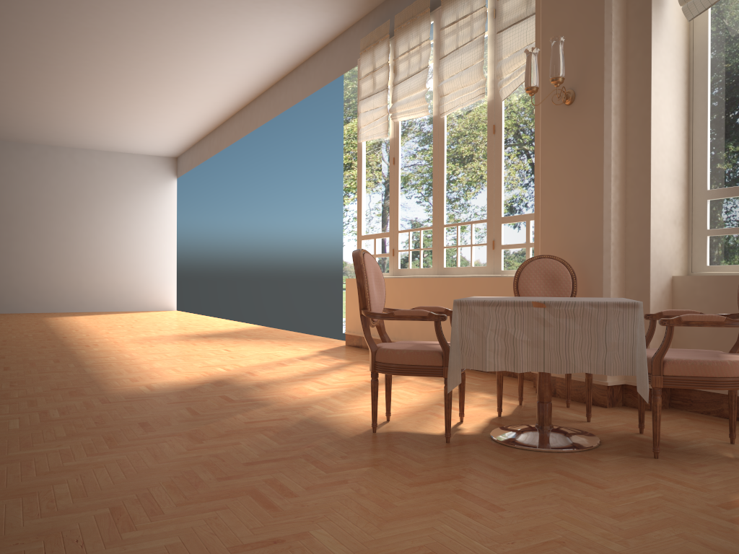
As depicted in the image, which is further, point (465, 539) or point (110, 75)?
point (110, 75)

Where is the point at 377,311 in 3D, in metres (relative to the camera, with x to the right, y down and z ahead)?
(0.04, 0.14, 3.34)

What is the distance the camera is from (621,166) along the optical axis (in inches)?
154

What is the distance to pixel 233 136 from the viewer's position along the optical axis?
40.8 ft

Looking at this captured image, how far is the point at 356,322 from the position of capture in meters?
7.43

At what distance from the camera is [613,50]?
3.87 metres

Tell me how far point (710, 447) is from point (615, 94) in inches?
83.8

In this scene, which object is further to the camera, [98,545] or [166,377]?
[166,377]

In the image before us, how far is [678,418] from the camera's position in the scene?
3.59 metres

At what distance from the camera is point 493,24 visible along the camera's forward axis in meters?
5.55

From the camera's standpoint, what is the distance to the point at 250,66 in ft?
31.5

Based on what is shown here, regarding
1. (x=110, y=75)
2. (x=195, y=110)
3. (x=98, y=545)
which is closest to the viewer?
(x=98, y=545)

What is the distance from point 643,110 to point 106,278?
14624 millimetres

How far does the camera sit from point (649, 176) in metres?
3.78

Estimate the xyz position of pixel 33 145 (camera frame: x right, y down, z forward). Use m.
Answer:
(-7.94, -3.30, 15.12)

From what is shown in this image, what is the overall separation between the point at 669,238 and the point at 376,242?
3.89 metres

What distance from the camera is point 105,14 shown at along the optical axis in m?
7.79

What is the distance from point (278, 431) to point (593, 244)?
87.2 inches

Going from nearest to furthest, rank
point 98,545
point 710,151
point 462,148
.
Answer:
point 98,545, point 710,151, point 462,148

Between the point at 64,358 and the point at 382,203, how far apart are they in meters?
3.66

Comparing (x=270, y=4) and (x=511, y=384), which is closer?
(x=511, y=384)

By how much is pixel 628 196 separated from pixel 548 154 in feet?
2.06

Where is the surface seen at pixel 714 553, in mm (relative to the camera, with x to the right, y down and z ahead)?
(963, 750, 1784)
